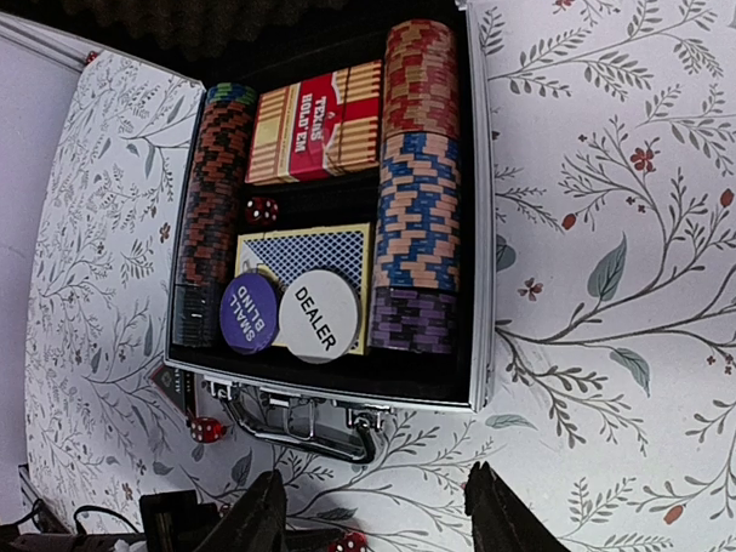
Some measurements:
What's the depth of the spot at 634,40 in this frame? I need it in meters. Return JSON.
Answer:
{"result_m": 0.170}
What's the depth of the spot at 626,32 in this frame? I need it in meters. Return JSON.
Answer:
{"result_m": 0.172}
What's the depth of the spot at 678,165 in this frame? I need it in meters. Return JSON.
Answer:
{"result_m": 0.156}
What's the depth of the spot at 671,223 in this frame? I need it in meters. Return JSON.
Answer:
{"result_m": 0.156}
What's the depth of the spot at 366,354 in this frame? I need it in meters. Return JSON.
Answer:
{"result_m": 0.193}
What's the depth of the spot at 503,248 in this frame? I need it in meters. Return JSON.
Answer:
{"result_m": 0.194}
